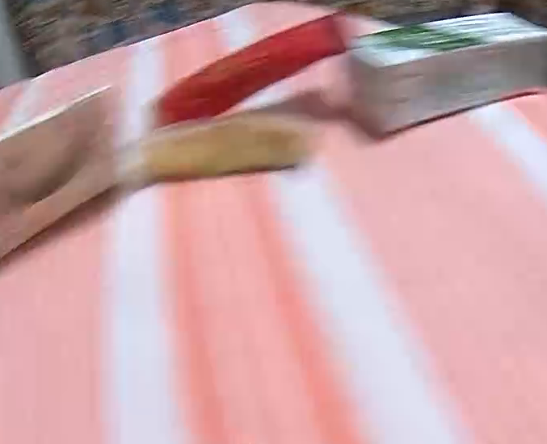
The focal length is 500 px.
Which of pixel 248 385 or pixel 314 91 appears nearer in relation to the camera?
pixel 248 385

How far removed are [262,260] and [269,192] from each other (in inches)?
1.70

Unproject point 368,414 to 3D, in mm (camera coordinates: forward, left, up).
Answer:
(137, -27, -57)

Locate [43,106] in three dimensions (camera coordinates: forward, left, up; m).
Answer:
(0.371, 0.192, 0.100)

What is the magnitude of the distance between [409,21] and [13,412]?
106.0 centimetres

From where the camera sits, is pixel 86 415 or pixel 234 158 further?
pixel 234 158

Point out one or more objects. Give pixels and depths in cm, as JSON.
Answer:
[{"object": "tabletop", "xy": [330, 328], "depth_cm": 16.3}, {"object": "carton", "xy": [452, 74], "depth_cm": 23.5}]

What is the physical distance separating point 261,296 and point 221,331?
0.020 meters

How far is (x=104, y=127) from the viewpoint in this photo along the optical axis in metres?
0.218

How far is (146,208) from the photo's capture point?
0.234m

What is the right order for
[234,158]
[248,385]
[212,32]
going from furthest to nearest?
[212,32]
[234,158]
[248,385]

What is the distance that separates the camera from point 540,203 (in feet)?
0.625

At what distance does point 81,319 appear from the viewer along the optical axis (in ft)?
0.614

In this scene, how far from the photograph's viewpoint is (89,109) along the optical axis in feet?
0.678

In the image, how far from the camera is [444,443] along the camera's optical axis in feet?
0.408

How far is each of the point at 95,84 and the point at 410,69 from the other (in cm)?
26.2

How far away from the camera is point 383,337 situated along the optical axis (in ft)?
0.515

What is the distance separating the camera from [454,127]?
242 millimetres
